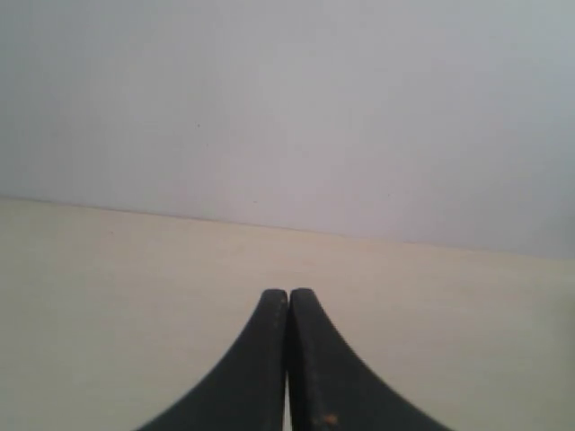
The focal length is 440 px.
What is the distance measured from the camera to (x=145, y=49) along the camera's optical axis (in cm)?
61.1

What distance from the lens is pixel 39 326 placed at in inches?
18.68

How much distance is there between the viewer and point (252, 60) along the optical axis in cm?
60.2

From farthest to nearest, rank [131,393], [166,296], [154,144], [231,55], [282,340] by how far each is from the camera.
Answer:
[154,144]
[231,55]
[166,296]
[131,393]
[282,340]

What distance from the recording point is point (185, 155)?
26.63 inches

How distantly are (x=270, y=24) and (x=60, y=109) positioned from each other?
338 millimetres

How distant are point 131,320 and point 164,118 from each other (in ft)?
0.978

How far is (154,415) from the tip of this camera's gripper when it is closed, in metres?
0.328

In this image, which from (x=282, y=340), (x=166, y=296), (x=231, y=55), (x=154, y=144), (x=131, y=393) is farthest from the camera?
(x=154, y=144)

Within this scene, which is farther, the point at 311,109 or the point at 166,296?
the point at 311,109

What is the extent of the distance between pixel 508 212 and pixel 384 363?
1.131 feet

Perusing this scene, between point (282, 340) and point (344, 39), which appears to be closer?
point (282, 340)

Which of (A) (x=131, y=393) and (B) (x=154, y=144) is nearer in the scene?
(A) (x=131, y=393)

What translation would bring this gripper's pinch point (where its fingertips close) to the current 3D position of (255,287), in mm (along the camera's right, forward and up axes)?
(-38, 442, -82)

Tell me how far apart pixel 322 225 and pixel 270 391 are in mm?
641

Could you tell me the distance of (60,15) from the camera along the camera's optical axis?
0.601 m

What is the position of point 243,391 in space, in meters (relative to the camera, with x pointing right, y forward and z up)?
(-0.007, 0.071, -0.031)

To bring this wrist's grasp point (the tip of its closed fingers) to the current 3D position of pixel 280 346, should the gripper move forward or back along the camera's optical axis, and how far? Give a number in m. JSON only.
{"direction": "back", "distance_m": 0.031}

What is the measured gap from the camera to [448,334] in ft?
1.670

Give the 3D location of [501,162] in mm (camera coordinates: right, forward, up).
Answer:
(305, 632, 51)

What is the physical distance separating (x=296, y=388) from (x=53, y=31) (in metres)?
0.666

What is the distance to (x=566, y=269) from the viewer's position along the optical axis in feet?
2.185

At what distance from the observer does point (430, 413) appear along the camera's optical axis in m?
0.408

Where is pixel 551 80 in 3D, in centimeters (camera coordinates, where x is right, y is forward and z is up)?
(34.1, 57.6, 15.2)

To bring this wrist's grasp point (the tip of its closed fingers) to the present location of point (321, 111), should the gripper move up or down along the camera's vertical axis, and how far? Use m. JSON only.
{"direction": "up", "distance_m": 0.153}

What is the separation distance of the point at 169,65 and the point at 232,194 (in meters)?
0.211

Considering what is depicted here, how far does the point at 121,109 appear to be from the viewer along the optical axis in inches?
25.72
